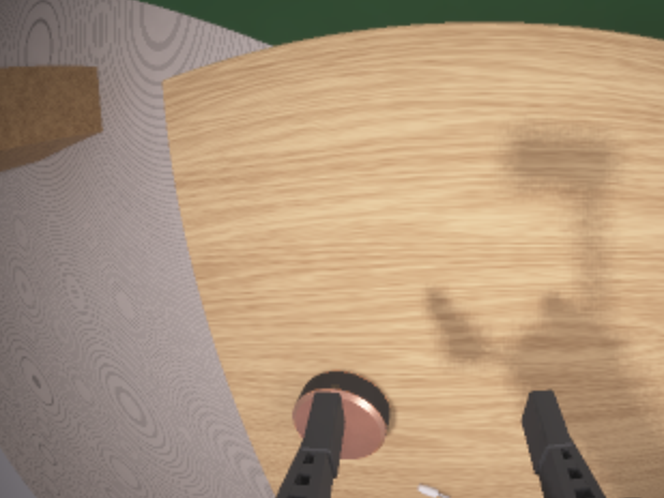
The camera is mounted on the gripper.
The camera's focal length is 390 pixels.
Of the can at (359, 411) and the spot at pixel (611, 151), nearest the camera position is the spot at pixel (611, 151).
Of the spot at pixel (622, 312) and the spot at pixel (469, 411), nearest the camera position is the spot at pixel (622, 312).
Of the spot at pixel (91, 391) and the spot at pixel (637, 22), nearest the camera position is the spot at pixel (637, 22).
